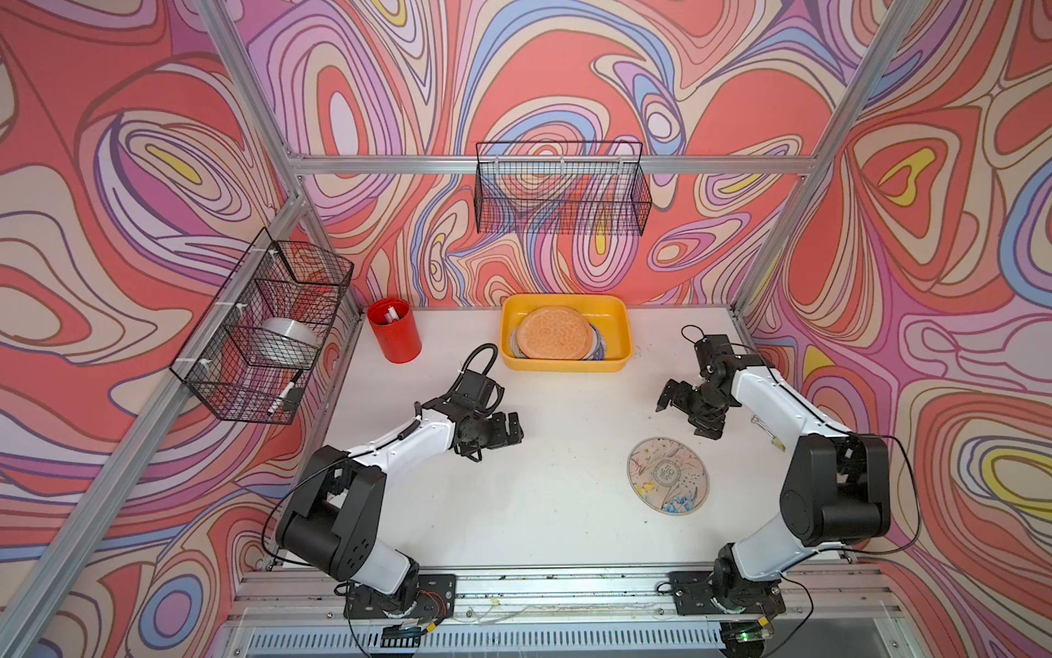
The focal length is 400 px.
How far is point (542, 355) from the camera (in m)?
1.078
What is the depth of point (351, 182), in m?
0.955
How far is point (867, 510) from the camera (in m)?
0.463
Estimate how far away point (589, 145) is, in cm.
91.1
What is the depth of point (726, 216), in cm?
104.1
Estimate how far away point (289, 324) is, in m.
0.732
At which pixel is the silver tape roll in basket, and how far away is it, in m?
(282, 341), 0.709 m
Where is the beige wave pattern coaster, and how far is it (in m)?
(665, 474), 0.898 m
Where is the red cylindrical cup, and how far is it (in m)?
(394, 321), 1.021 m
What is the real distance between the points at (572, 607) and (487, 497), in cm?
26.8
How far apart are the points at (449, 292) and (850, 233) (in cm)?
99.3
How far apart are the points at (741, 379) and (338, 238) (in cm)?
100.9
